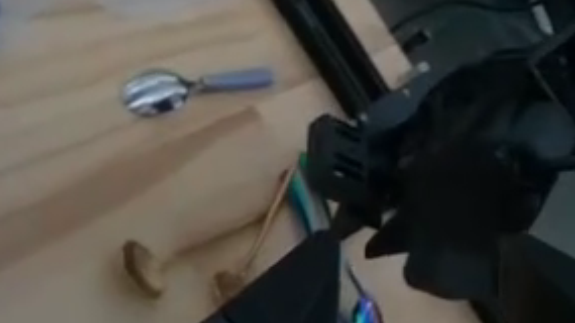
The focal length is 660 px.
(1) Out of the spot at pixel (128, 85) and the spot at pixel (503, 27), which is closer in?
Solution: the spot at pixel (128, 85)
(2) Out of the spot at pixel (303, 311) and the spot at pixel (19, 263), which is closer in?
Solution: the spot at pixel (303, 311)
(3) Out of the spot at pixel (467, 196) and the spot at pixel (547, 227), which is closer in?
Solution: the spot at pixel (467, 196)
